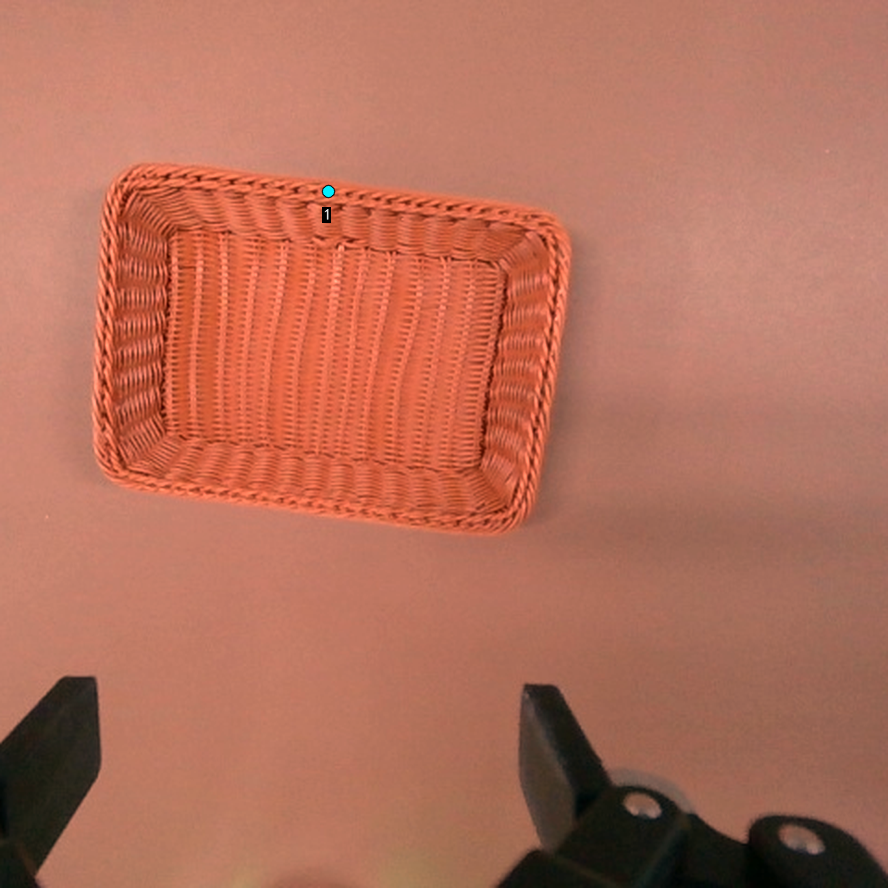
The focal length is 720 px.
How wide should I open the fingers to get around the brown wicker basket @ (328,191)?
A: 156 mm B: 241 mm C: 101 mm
B
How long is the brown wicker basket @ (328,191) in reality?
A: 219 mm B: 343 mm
B
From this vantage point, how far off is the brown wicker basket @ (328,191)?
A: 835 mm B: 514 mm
B
